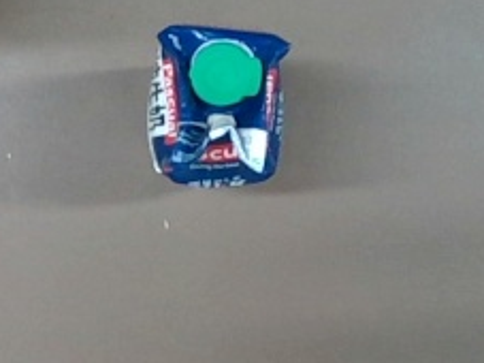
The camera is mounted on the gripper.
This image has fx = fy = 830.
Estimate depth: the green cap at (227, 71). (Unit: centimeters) I'd say 41.2 centimeters.
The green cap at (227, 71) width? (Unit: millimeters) Somewhere near 36 millimeters.
